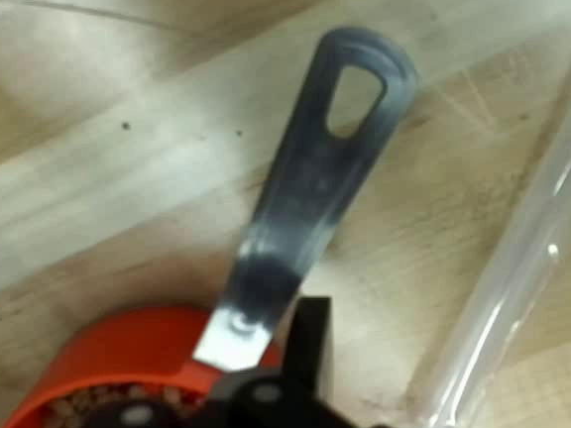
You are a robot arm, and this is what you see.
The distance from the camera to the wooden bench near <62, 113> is 18 centimeters.
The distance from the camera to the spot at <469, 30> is 16 centimeters.
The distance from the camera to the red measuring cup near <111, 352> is 17 centimeters.
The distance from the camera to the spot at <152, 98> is 17 centimeters.
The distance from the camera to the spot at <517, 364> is 19 centimeters.
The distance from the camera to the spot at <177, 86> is 17 centimeters.
